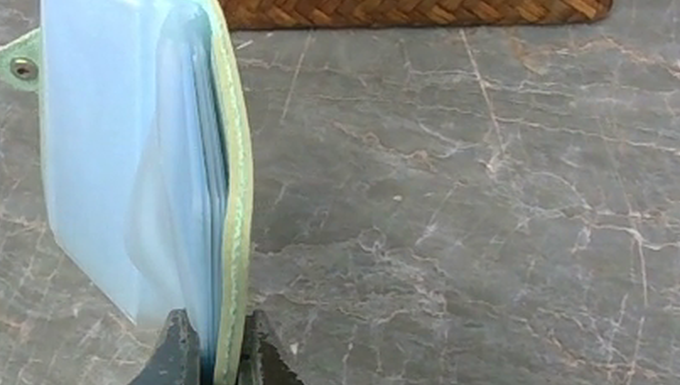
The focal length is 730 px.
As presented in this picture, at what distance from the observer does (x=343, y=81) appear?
341mm

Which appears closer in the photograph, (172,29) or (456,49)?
(172,29)

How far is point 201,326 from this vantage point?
124 mm

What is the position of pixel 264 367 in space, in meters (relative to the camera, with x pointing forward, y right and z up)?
(0.107, -0.011, -0.026)

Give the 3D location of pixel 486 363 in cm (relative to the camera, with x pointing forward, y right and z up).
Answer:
(25.4, 4.9, -5.8)

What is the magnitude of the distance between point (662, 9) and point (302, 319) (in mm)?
209

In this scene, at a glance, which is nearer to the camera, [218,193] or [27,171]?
[218,193]

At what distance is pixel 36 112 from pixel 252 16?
4.72 inches

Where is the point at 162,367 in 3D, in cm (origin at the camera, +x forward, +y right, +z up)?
(10.6, -2.7, -2.6)

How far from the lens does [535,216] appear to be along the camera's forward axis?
0.941 ft

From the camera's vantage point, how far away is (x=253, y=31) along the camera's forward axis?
0.37 meters

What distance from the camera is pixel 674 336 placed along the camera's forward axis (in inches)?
10.02

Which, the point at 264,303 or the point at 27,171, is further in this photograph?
the point at 27,171

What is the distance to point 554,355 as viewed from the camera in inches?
10.00

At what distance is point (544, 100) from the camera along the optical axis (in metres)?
0.32

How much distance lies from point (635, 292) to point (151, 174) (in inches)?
6.97

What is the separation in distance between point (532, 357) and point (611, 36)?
15.6 centimetres

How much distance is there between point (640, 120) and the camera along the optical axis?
30.9 centimetres

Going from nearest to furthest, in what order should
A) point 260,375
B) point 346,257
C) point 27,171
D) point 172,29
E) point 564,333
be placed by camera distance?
point 260,375 < point 172,29 < point 564,333 < point 346,257 < point 27,171

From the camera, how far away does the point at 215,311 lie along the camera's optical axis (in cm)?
12.1

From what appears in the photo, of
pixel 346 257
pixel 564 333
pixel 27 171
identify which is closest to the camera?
pixel 564 333

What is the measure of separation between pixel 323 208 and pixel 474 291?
0.07 metres

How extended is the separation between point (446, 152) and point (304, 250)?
2.83 inches
